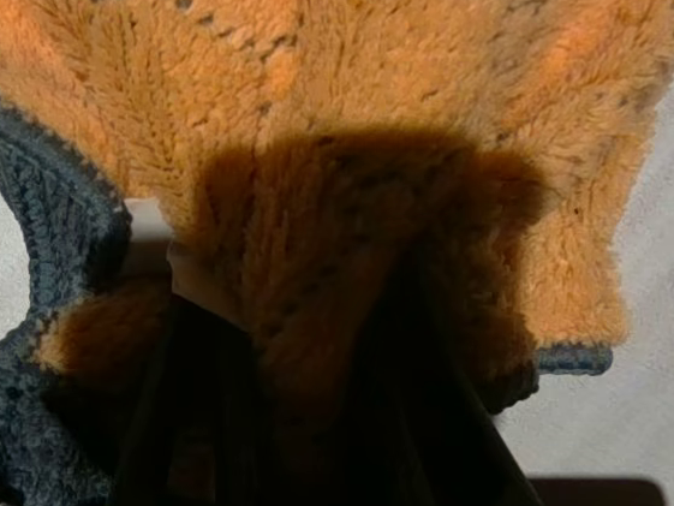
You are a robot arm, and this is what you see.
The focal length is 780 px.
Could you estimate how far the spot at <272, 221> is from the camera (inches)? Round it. I'd estimate 4 in.
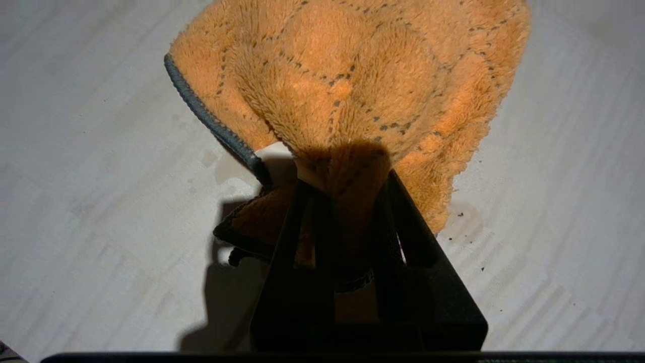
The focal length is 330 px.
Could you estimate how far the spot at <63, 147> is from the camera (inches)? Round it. I'd estimate 7 in.
